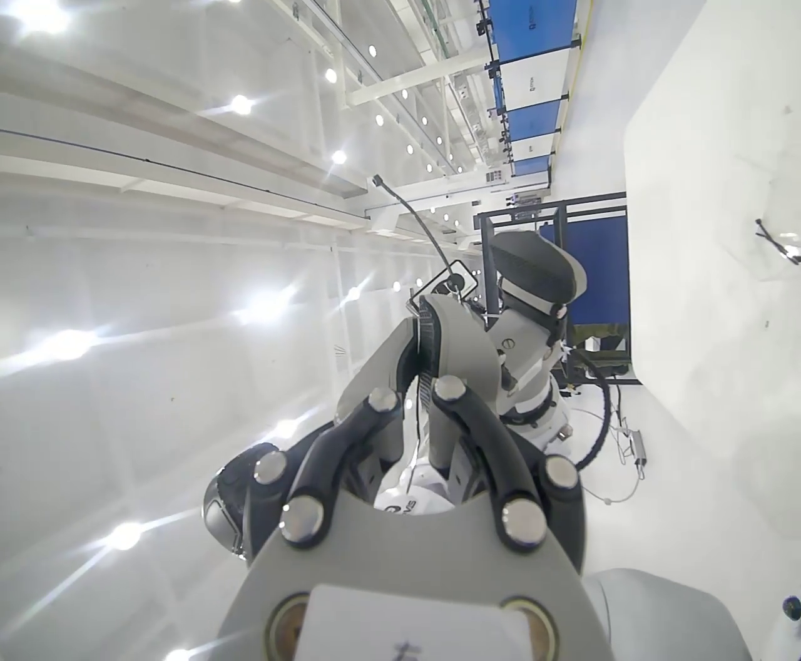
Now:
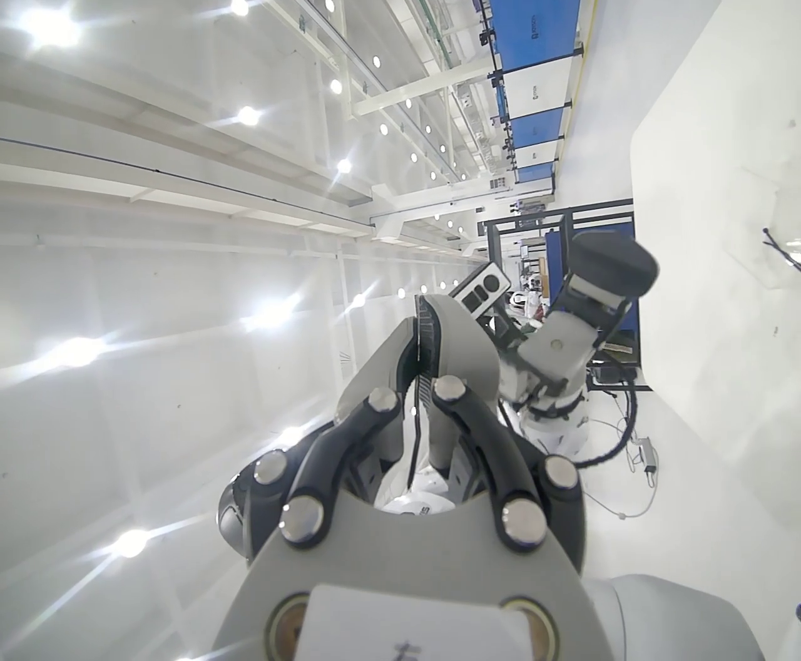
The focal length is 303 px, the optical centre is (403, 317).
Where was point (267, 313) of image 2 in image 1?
[261, 306]
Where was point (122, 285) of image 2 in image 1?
[113, 277]
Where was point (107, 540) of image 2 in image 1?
[102, 533]
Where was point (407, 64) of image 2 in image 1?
[403, 53]
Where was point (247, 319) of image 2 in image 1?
[241, 312]
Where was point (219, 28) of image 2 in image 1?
[211, 16]
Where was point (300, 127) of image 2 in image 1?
[294, 117]
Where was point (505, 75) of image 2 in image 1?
[502, 66]
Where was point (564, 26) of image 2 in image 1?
[562, 17]
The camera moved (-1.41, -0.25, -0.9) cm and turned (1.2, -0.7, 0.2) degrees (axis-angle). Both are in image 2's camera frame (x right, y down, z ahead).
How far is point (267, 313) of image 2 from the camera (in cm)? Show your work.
Same point in image 1: (261, 306)
Lens distortion: small
Without the rotation = (261, 306) rotated by (-1.2, 0.7, -0.2) degrees = (266, 313)
Disparity in x = 266 − 267 = -1 px, too small to triangulate
Depth ≈ 359.5 cm
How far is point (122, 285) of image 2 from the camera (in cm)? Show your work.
Same point in image 1: (113, 277)
Lens distortion: too large to triangulate
Depth ≈ 245.4 cm
